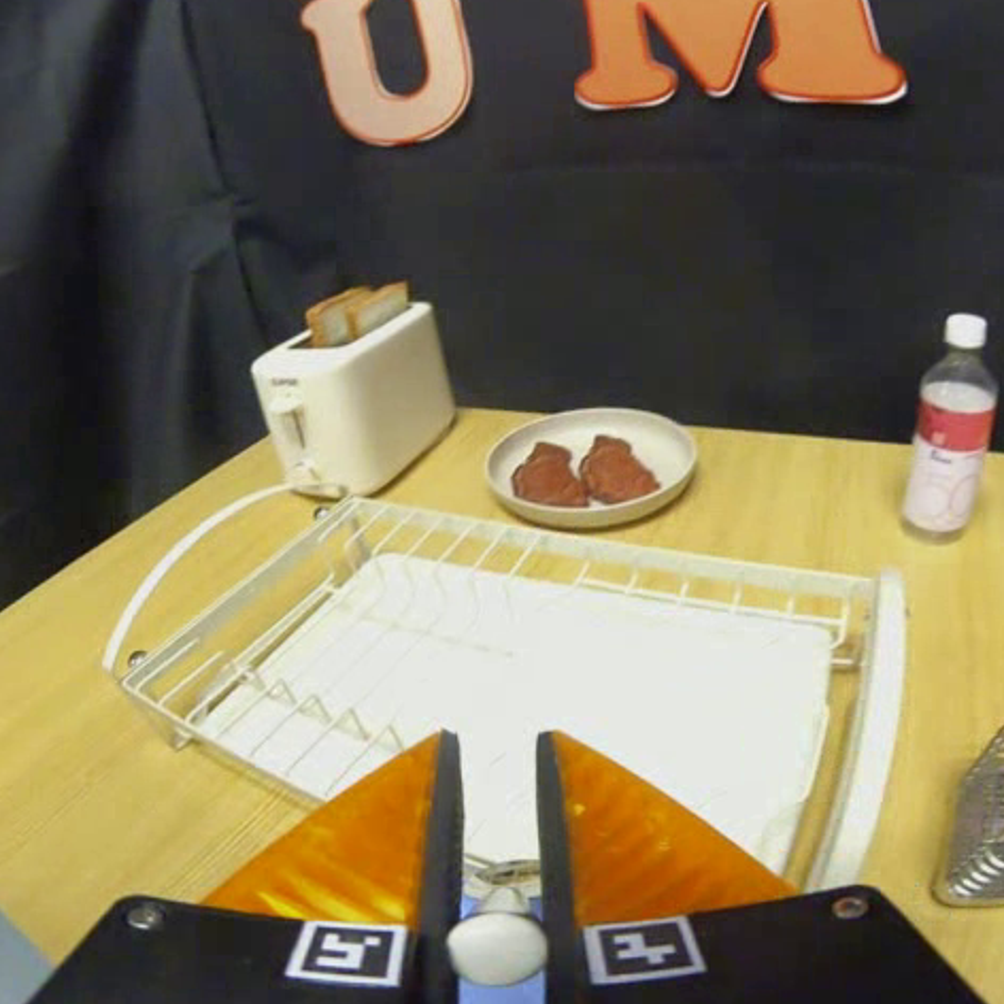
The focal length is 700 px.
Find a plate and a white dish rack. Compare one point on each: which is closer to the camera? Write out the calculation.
Plate: pixel (666, 452), depth ≈ 63.2 cm
White dish rack: pixel (430, 622), depth ≈ 45.5 cm
Depths: 45.5 < 63.2
Closer to the camera: white dish rack
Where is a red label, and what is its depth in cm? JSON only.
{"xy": [958, 430], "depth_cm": 40.4}
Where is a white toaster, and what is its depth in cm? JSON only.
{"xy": [354, 398], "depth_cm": 60.2}
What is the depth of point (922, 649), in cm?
35.8
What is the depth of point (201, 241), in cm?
95.1
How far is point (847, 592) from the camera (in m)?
0.339
